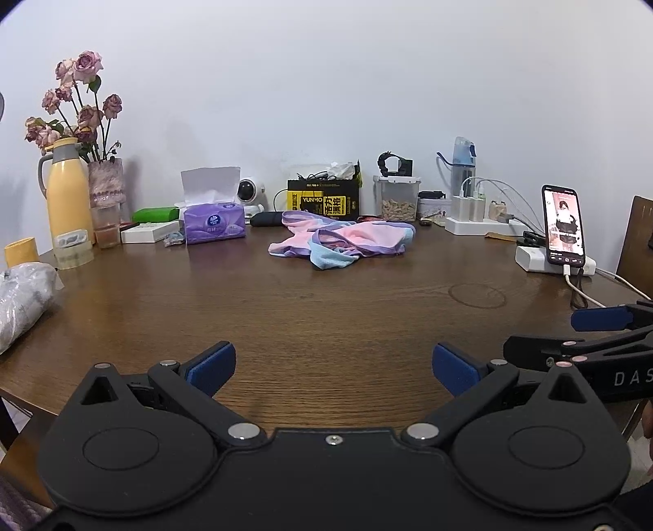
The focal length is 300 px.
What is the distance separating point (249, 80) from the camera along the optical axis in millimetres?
778

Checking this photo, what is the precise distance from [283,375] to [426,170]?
2.653 ft

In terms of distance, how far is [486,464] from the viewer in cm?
4.5

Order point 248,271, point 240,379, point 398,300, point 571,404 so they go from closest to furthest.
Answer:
1. point 571,404
2. point 240,379
3. point 398,300
4. point 248,271

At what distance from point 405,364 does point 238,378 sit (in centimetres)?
13.5

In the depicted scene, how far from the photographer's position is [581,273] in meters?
0.38

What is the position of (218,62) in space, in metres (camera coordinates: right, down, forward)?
(-0.365, -0.648, 0.753)

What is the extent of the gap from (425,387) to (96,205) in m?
1.01

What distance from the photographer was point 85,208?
620 millimetres

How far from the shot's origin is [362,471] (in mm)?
48

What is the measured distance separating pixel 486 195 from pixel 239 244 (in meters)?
0.74

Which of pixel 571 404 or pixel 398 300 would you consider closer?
pixel 571 404

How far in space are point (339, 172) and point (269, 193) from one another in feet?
0.76

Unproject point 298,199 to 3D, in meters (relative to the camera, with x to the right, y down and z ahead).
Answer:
(-0.099, -0.186, 0.820)

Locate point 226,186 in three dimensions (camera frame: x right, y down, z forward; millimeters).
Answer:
(-243, -184, 641)

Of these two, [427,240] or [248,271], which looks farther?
[427,240]

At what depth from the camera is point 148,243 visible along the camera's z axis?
64.9cm

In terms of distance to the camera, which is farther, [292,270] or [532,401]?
[292,270]

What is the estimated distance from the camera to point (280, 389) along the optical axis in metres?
0.21

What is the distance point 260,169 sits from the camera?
871mm

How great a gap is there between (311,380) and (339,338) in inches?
2.51

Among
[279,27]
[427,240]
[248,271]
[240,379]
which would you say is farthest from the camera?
[279,27]

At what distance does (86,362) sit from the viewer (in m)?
0.21
